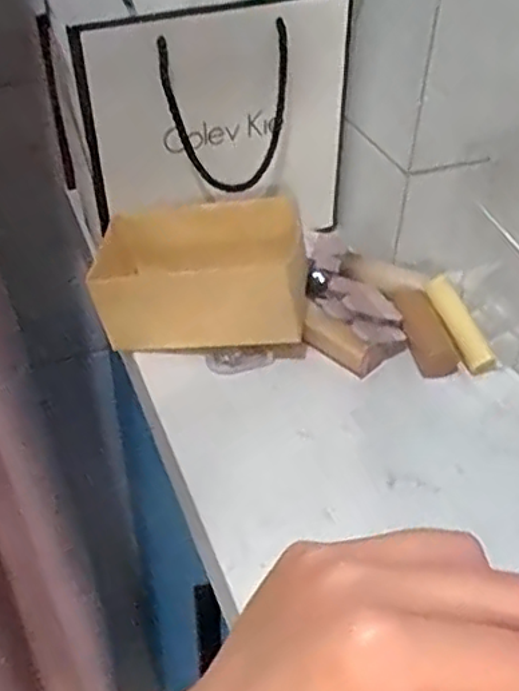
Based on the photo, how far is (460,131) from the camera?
0.52 m

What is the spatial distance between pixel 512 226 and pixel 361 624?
1.558ft

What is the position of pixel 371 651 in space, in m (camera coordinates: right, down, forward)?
(0.025, 0.069, 0.169)

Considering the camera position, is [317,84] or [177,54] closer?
[177,54]

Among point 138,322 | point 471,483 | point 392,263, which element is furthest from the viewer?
point 392,263

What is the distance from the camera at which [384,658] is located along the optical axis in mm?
169

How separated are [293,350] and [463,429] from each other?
121mm

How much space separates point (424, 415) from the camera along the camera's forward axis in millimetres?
477

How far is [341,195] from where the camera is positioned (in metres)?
0.59

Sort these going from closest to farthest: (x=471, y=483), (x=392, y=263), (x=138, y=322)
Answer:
(x=471, y=483), (x=138, y=322), (x=392, y=263)

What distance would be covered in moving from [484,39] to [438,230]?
13.7cm

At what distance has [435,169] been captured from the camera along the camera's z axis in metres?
0.53

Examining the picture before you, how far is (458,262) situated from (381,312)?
10.9cm

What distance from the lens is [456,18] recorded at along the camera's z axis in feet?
1.49

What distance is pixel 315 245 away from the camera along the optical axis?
599 mm

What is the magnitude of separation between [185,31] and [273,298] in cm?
17.3

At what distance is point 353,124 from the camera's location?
548mm

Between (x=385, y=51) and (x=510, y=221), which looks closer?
(x=385, y=51)

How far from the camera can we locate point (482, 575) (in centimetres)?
19.5

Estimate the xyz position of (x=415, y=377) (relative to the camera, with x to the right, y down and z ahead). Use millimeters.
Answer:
(102, 21, 495)

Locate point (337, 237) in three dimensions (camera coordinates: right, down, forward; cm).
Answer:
(6.3, -8.7, 60.5)

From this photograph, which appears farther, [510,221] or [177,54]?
[510,221]

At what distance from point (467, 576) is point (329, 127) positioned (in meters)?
0.41
